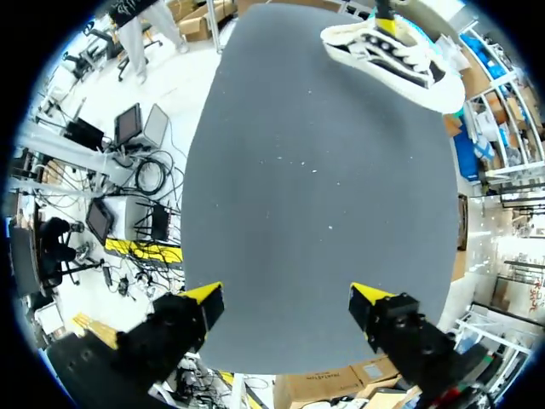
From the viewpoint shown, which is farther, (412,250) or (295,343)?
(412,250)

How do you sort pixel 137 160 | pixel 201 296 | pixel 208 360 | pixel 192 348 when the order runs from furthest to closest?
1. pixel 137 160
2. pixel 208 360
3. pixel 201 296
4. pixel 192 348

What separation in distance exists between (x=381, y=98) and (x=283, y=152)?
0.301 m

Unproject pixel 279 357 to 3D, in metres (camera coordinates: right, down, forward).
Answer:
(-0.009, 0.277, 0.276)

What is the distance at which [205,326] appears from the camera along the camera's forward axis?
3.35 inches

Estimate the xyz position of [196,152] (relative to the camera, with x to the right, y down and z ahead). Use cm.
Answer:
(-15.2, -11.4, 26.8)

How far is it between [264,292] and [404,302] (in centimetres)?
24.1

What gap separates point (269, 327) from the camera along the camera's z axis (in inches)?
10.84

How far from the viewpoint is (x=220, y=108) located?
0.272 m

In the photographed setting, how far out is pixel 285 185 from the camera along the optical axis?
283mm

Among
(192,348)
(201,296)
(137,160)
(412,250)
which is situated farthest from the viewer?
(137,160)

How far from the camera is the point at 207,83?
84.2cm

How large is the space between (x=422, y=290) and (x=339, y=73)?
0.562m

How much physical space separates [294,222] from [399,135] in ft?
1.052

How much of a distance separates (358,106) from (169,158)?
0.985 metres

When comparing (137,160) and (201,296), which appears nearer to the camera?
(201,296)

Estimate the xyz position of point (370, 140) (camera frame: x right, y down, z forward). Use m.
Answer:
(0.172, -0.155, 0.304)

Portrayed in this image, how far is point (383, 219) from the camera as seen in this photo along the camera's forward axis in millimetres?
303

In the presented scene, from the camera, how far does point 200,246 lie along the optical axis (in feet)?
0.872

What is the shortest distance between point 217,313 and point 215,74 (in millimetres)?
422

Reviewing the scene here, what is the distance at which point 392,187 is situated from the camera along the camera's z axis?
0.308 m

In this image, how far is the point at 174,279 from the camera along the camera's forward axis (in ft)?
3.091

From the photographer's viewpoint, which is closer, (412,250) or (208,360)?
(208,360)
